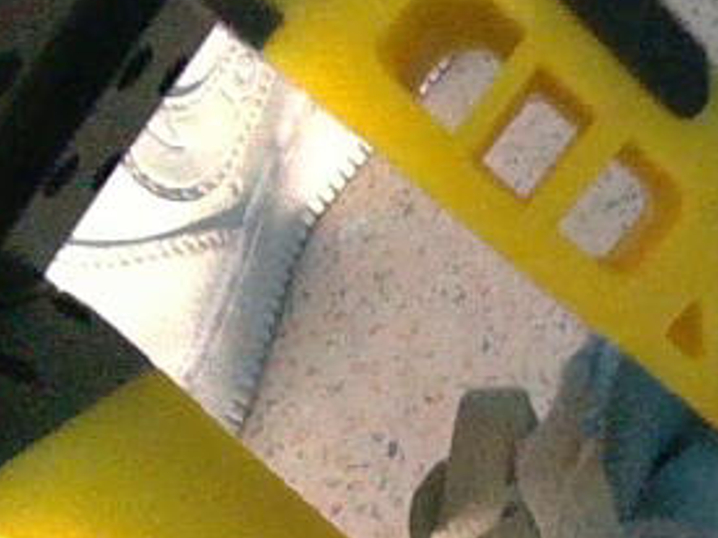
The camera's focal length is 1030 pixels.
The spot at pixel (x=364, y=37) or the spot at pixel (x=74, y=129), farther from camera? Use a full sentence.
From the camera's viewpoint, the farther of the spot at pixel (x=364, y=37) and the spot at pixel (x=74, y=129) is the spot at pixel (x=74, y=129).

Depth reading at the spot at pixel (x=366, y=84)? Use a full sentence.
In camera coordinates, the spot at pixel (x=366, y=84) has a depth of 3.4 inches.

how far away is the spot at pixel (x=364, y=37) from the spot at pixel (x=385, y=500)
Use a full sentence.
The distance of the spot at pixel (x=385, y=500) from the spot at pixel (x=364, y=37) is about 7.5 inches.

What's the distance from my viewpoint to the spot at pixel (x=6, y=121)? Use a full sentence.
The distance between the camera and the spot at pixel (x=6, y=121) comes out to 4.2 inches.

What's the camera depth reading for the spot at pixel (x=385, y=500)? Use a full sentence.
The range from the camera to the spot at pixel (x=385, y=500) is 10.3 inches.

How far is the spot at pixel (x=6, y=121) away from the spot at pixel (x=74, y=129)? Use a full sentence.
The spot at pixel (x=6, y=121) and the spot at pixel (x=74, y=129) sit about 0.6 inches from each other.

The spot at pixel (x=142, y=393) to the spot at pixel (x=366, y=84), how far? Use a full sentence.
From the spot at pixel (x=142, y=393) to the spot at pixel (x=366, y=84) it is 2.5 inches.

